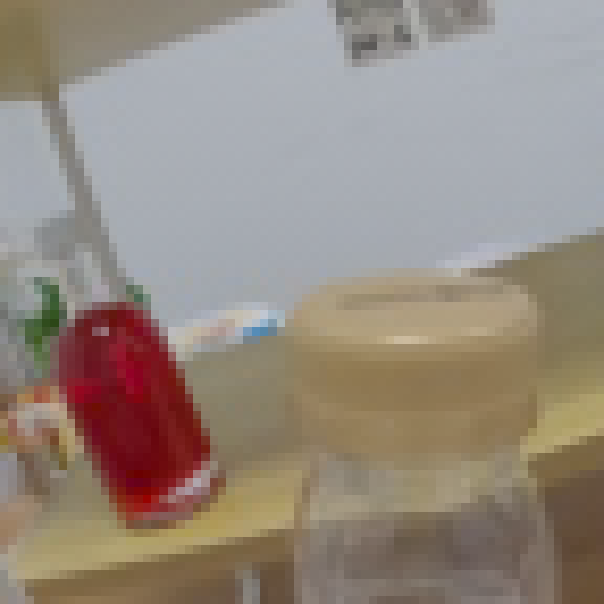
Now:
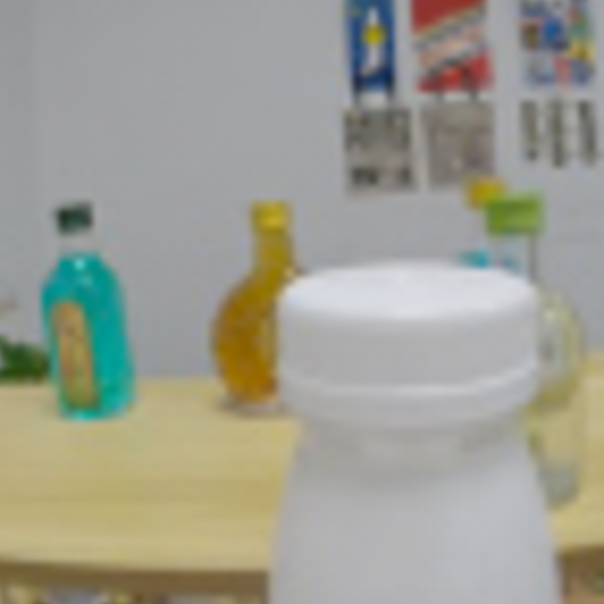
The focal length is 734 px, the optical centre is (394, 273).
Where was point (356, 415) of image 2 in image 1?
moved
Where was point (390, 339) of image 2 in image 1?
moved
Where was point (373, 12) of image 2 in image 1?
out of view
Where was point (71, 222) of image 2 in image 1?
out of view
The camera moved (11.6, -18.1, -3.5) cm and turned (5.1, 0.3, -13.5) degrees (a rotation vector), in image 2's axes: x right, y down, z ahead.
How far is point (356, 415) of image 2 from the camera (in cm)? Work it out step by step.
In image 1: it moved, so can't triangulate
Depth ≈ 8.5 cm
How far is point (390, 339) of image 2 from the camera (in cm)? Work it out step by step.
In image 1: it moved, so can't triangulate
Depth ≈ 8.3 cm
